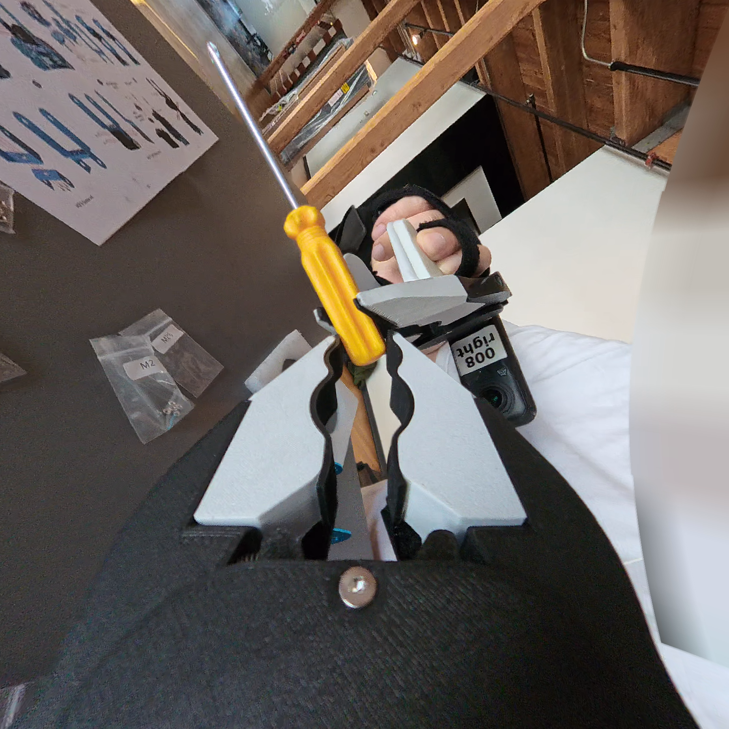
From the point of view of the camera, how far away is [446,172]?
481.0cm

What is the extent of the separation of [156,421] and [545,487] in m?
0.20

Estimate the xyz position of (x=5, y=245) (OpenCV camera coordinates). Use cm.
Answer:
(-19.3, -6.4, 17.4)

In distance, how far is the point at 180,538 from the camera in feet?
0.20

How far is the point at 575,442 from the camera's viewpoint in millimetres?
301

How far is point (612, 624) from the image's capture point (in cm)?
4.8

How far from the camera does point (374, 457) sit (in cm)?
273.4

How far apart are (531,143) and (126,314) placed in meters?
5.67

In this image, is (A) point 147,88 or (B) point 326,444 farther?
(A) point 147,88

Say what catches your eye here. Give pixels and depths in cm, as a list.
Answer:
- dark grey tabletop [111,281]: 21.5 cm
- orange-yellow plastic-handled screwdriver [335,289]: 13.8 cm

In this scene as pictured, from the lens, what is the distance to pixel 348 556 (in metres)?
0.26

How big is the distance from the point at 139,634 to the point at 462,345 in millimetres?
251

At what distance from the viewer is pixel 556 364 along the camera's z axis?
13.77 inches

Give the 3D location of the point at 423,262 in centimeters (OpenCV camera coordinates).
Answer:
(3.1, -5.2, 16.3)

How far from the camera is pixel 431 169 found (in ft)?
15.55

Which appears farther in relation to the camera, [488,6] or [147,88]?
[488,6]

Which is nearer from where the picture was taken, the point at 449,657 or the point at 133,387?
the point at 449,657

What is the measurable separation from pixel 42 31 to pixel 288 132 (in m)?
4.64
